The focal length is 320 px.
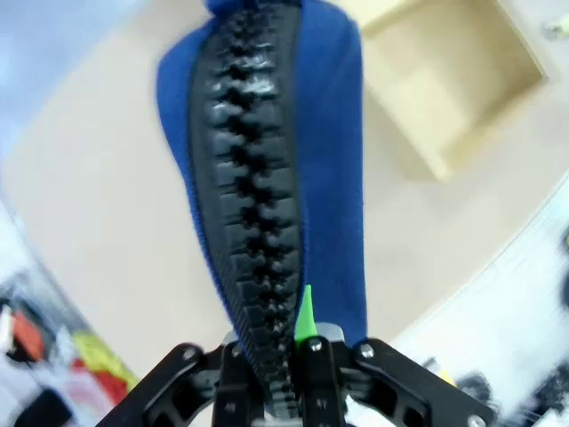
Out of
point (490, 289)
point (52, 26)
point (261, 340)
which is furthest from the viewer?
point (490, 289)

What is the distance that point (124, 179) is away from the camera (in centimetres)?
38.6

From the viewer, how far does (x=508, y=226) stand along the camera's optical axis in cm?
41.5

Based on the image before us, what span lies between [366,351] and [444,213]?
368mm

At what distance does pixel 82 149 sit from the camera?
377 millimetres

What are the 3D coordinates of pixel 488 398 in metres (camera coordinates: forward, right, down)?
(0.589, 0.496, 0.441)

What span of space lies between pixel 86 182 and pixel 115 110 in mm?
106

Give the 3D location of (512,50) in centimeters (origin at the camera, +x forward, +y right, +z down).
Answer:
(32.2, 31.2, -23.1)

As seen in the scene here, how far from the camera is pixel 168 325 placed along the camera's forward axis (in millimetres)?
416

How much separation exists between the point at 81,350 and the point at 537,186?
31.56 inches

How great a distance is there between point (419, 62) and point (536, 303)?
0.626 metres

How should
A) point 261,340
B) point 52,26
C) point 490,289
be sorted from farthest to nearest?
1. point 490,289
2. point 52,26
3. point 261,340

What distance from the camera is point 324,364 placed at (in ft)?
0.313

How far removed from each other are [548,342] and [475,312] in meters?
0.323

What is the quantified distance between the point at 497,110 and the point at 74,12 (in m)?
0.658

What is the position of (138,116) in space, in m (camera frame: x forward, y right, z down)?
(0.374, -0.190, -0.131)

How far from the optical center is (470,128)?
1.280ft

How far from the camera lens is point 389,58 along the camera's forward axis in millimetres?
371

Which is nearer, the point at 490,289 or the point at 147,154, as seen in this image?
the point at 147,154

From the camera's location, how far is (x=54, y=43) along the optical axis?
0.354m

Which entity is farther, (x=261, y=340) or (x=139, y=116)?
(x=139, y=116)

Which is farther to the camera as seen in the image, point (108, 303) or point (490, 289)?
point (490, 289)

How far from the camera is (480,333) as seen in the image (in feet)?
1.929
